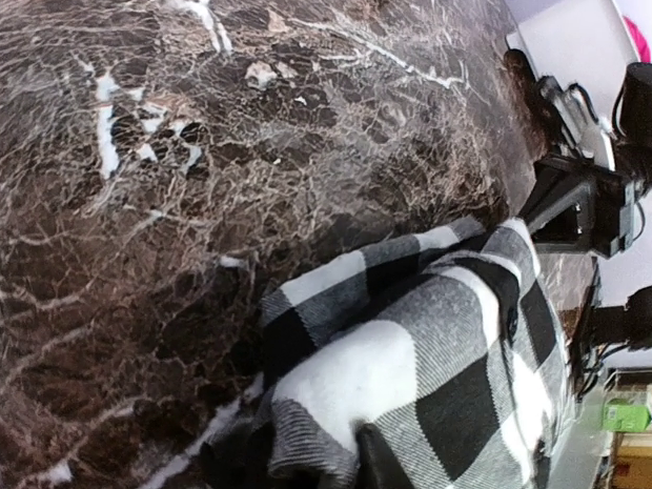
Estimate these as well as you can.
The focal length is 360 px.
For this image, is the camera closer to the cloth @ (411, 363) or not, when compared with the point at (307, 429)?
no
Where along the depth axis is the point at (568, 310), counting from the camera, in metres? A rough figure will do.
0.39
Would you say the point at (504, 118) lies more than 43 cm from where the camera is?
no
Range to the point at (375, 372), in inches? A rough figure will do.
3
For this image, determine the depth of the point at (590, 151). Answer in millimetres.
227
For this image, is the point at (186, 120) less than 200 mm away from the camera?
yes
